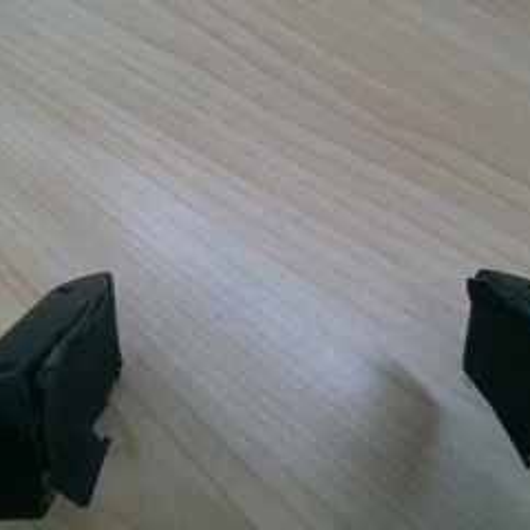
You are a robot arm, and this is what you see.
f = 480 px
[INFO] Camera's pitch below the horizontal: 60 degrees
